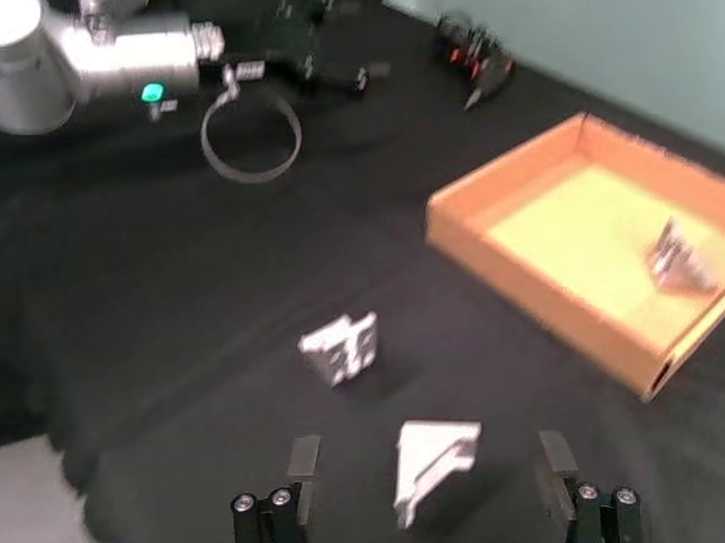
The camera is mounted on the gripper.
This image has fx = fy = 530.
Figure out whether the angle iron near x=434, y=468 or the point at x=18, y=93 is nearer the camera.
The angle iron near x=434, y=468
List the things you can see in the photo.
In view are three silvery metal bracket-like pieces, an open cardboard box, part of a grey robot arm with a green light and a looped cable, a dark object with orange-red parts near the wall, and two gripper fingers at the bottom edge.
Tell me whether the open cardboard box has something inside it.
Yes, there is a silvery metal piece inside the box.
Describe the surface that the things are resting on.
A black cloth-like surface
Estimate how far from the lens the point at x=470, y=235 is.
Roughly 381 mm
